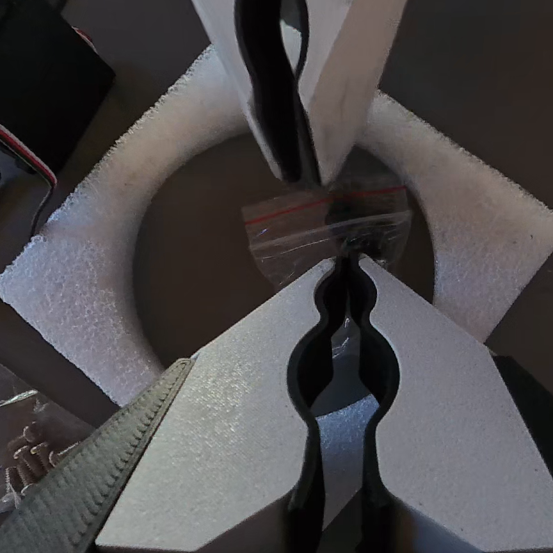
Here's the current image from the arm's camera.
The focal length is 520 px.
Work out how far the spot at pixel <159, 496> is from the camera's viewpoint. [centimetres]
Around 7 cm.

Who's closer to the camera, the spot at pixel <436, 155> or the spot at pixel <393, 477>?
The spot at pixel <393, 477>.

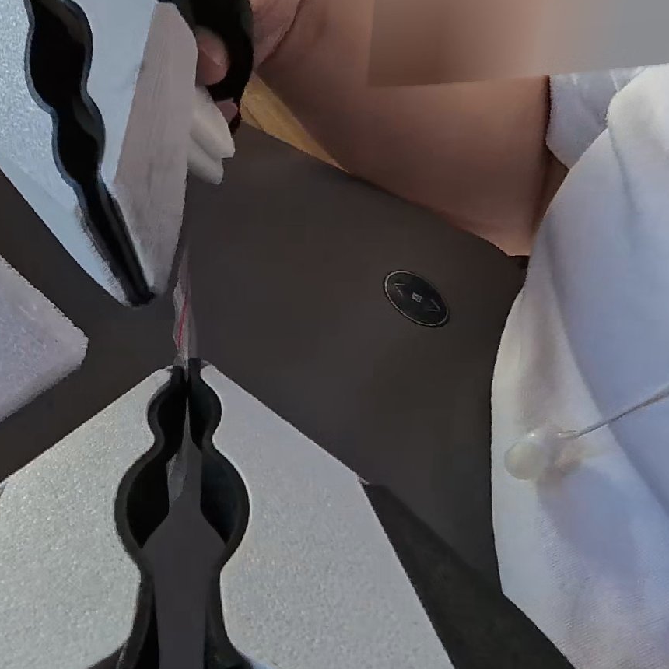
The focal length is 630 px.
Work out how far the spot at pixel <490, 106> is from the camera's viewpoint. [centimetres]
Around 34 cm.

Who's closer to the camera, the spot at pixel <611, 464> or the spot at pixel <371, 537>?
The spot at pixel <371, 537>.

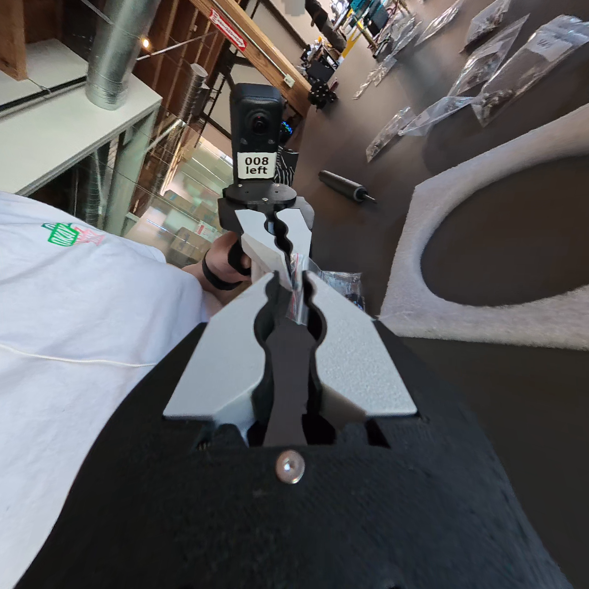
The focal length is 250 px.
Work out how far the spot at pixel <358, 381> is from the camera's viewpoint. [centimetres]
Around 7 cm.

Who's closer to the camera, the spot at pixel <389, 249> or the spot at pixel <369, 459>?
The spot at pixel <369, 459>.

